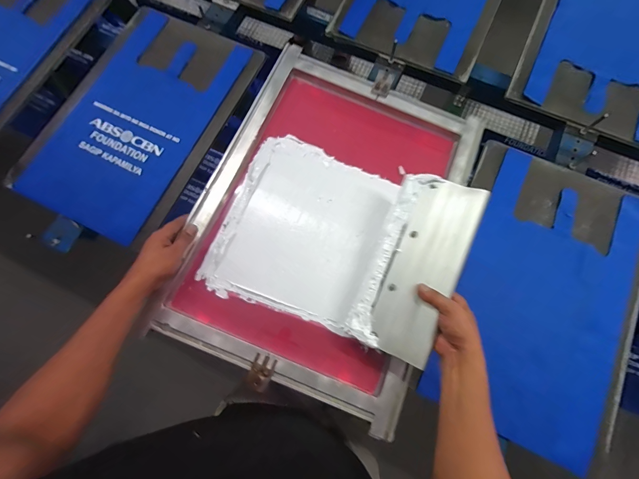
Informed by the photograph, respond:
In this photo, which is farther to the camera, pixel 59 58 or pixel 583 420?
pixel 59 58

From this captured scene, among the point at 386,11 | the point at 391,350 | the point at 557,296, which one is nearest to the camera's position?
the point at 391,350

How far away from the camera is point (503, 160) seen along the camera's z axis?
693mm

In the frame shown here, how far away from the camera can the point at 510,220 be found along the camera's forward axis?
66.1cm

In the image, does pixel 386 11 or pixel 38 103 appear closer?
pixel 386 11

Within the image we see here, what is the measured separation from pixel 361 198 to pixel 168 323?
1.413 ft

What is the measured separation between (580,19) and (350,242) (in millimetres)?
907

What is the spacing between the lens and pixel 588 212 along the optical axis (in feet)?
2.156

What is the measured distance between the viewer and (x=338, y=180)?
0.612 m

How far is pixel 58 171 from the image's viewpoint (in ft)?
2.430

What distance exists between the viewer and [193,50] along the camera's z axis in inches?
31.04

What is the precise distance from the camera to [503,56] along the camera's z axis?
1383 millimetres

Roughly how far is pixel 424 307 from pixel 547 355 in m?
0.381

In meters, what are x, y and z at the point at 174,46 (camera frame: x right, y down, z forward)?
(-0.397, -0.531, 0.800)

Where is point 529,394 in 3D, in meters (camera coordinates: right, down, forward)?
(0.428, 0.315, 0.593)

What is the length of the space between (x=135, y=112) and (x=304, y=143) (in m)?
0.562

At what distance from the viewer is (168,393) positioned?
801 mm

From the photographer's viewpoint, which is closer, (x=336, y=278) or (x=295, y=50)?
(x=336, y=278)

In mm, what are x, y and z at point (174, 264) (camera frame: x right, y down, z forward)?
(-243, 42, 487)

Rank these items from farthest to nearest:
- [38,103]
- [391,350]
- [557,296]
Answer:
[38,103] > [557,296] > [391,350]

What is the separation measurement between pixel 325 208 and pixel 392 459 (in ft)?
2.316

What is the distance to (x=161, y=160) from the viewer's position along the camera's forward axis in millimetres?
722

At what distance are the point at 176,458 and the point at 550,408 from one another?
671 mm
